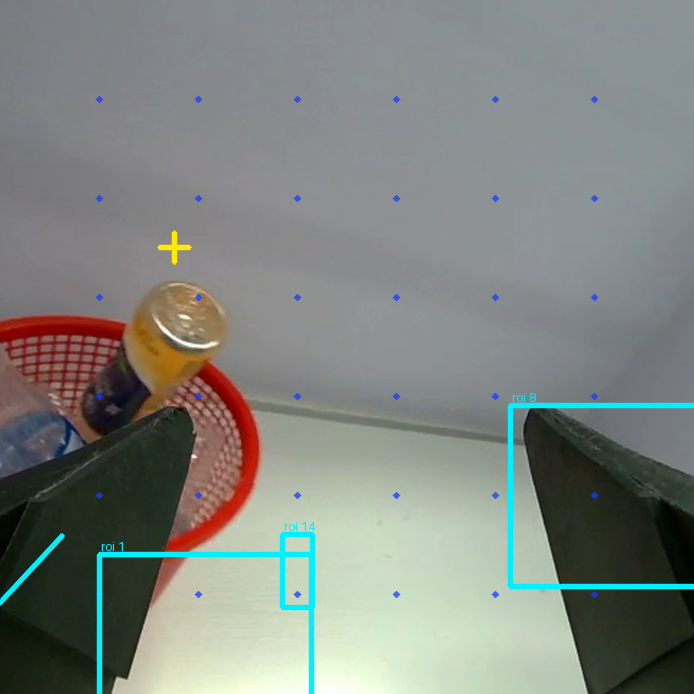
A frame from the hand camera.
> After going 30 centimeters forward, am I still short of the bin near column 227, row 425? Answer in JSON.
{"result": false}
